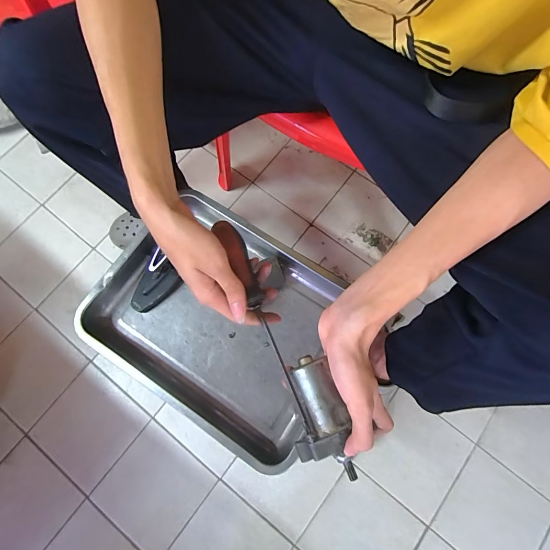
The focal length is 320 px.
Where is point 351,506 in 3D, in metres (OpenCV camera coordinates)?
(0.165, 0.499, 0.693)

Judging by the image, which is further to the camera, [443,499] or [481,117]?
[443,499]

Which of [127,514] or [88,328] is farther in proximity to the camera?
[127,514]

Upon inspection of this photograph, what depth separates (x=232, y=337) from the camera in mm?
521

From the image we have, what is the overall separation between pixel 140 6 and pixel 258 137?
25.59 inches

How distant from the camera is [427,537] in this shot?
67.9 cm

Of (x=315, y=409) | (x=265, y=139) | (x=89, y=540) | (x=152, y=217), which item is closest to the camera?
(x=152, y=217)

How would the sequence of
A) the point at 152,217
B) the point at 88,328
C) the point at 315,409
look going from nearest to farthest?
1. the point at 152,217
2. the point at 315,409
3. the point at 88,328

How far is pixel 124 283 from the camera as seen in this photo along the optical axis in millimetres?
530

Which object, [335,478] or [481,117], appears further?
[335,478]

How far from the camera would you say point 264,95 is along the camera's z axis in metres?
0.414

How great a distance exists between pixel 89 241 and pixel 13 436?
481 mm

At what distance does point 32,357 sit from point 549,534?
123.4 cm

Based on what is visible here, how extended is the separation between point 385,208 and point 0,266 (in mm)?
1023

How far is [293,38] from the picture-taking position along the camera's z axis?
0.372 metres

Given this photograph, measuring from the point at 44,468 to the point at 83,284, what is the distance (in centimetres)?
42.1

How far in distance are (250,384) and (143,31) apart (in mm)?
452

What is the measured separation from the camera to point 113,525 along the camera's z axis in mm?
688

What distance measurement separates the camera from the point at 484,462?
28.05 inches

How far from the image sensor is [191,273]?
11.37 inches

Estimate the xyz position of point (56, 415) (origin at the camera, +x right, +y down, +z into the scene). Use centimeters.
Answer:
(-50.5, 32.4, 74.1)

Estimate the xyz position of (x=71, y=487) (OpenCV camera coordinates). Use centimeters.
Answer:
(-44.5, 46.3, 70.3)

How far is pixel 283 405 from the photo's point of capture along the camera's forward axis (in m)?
0.495
